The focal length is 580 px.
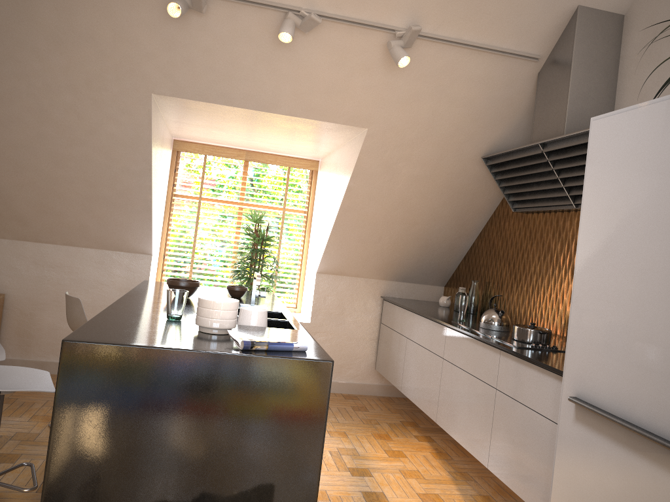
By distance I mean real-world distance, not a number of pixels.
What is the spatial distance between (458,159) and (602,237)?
2182 millimetres

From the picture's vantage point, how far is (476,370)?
3.43m

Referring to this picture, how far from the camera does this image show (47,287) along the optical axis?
16.0 ft

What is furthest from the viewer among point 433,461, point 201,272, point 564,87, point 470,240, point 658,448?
point 201,272

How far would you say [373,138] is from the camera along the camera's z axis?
161 inches

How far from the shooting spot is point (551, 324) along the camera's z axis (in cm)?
377

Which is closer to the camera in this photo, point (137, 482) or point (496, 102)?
point (137, 482)

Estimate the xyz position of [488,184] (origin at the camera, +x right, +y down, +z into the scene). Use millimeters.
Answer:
(1194, -325, 4509)

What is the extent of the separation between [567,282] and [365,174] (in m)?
1.61

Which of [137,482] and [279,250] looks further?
[279,250]

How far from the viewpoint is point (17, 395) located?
4.20 meters

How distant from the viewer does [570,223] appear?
3.70 m

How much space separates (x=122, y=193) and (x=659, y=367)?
3.78 meters

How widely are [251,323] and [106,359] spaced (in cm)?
92

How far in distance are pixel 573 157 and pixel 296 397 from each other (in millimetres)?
2358

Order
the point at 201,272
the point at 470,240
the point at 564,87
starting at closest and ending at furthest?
1. the point at 564,87
2. the point at 470,240
3. the point at 201,272

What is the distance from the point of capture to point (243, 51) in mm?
3535

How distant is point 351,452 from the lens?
12.7 ft

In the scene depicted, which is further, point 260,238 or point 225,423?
point 260,238

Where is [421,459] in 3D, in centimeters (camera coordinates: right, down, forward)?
(58, 157, 389)

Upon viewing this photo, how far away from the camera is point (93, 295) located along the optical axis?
494 cm

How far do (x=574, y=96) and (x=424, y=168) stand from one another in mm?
1256

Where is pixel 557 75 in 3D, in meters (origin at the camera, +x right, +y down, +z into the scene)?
(1.35, -0.91, 3.51)
